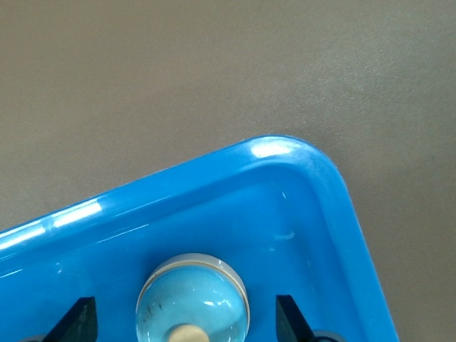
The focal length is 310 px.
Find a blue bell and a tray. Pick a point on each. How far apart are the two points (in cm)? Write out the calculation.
Blue bell: pixel (192, 312), depth ≈ 14.6 cm
Tray: pixel (322, 190), depth ≈ 14.5 cm
Gap across the image ≈ 8.5 cm
Depth gap = 14.6 - 14.5 = 0.1 cm
Straight-line distance = √(gap across the image² + depth gap²) = √(8.5² + 0.1²) = 8.5 cm
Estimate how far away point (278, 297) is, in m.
0.144
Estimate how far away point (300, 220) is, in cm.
17.1
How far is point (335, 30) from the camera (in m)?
0.171
